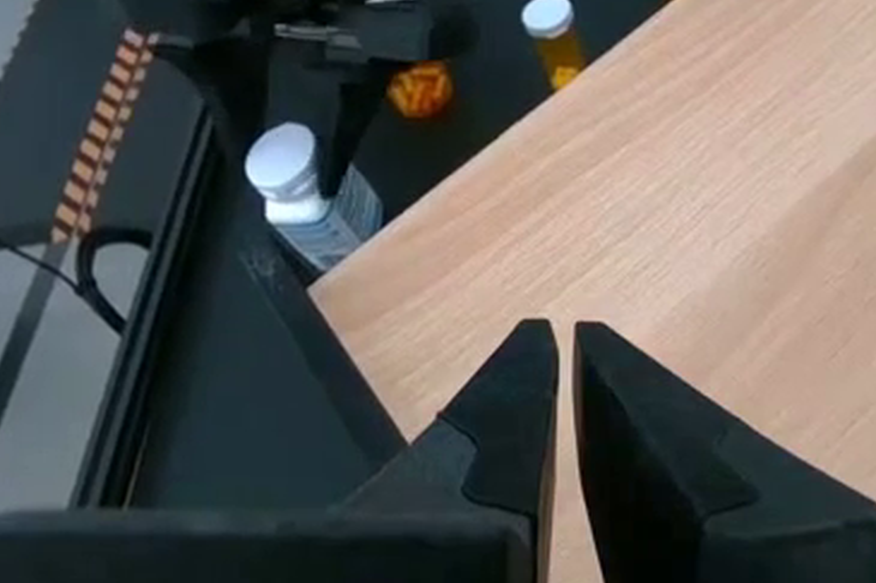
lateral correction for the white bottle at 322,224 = Left
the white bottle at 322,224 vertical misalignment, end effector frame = Down 0.077 metres
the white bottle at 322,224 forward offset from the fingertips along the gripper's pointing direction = 0.277 metres
